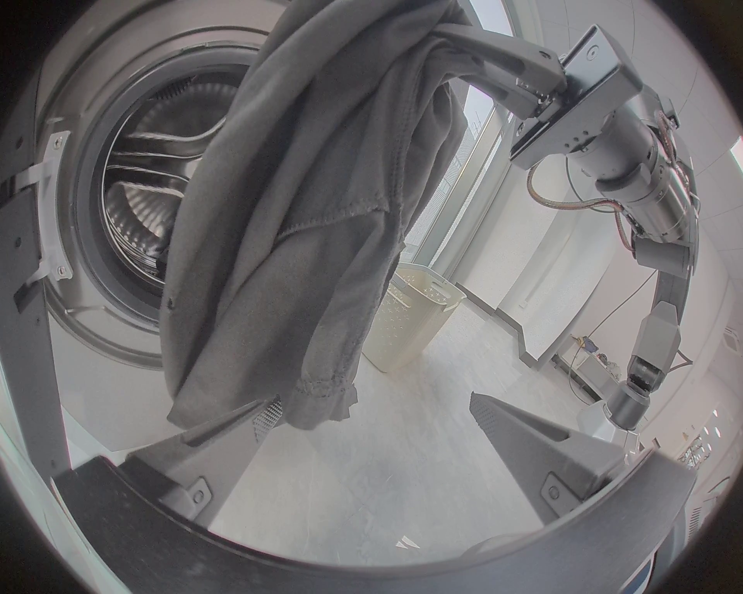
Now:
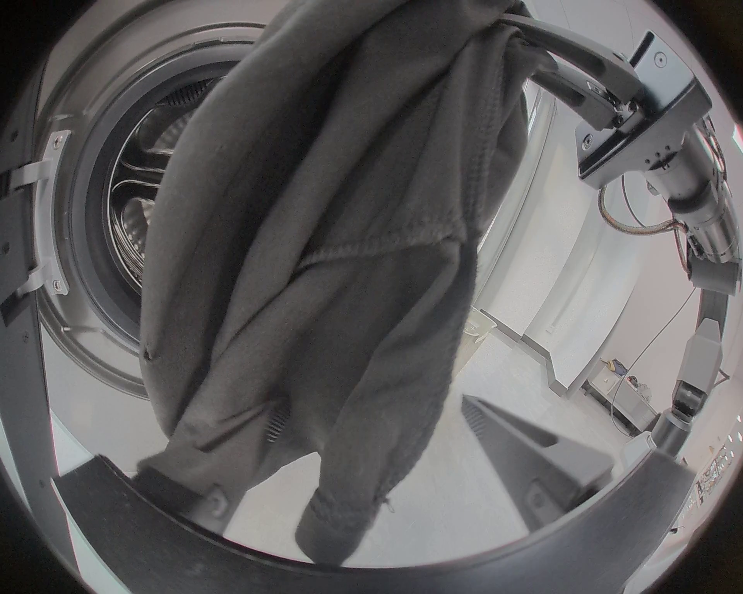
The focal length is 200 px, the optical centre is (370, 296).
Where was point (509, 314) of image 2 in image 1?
[484, 288]
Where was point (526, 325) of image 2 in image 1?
[499, 299]
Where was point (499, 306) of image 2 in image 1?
[474, 281]
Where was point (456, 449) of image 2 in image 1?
[429, 411]
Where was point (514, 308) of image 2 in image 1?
[488, 282]
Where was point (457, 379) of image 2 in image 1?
[431, 347]
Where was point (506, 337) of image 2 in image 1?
[480, 309]
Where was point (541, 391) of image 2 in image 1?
[512, 361]
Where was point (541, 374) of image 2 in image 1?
[513, 345]
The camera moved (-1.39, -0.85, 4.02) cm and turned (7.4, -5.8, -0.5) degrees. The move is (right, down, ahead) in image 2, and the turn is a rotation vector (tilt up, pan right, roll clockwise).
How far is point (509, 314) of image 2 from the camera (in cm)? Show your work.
Match in image 1: (484, 288)
Lens distortion: too large to triangulate
Depth ≈ 197.9 cm
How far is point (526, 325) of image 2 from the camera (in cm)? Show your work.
Match in image 1: (499, 299)
Lens distortion: too large to triangulate
Depth ≈ 186.7 cm
